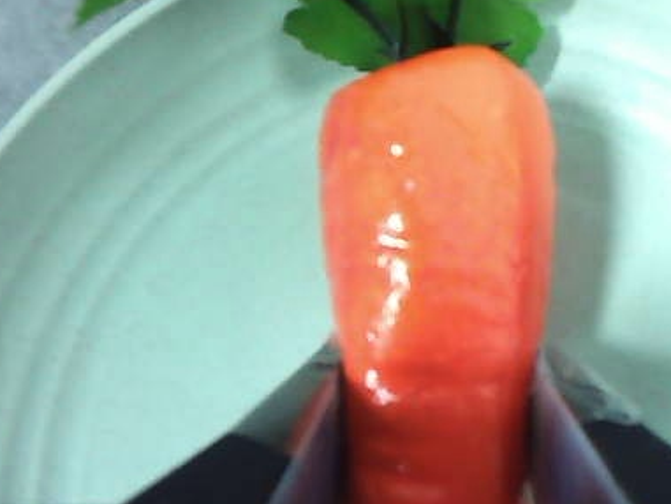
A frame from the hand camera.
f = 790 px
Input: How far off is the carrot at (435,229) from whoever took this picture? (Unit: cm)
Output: ~11.3 cm
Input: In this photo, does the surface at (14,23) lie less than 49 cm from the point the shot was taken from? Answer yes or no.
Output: Yes
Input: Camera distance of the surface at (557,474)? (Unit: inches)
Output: ~4.2 in
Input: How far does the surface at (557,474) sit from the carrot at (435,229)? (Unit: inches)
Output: ~1.5 in
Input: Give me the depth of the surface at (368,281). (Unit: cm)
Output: ~11.5 cm
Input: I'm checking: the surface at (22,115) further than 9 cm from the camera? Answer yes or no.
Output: Yes
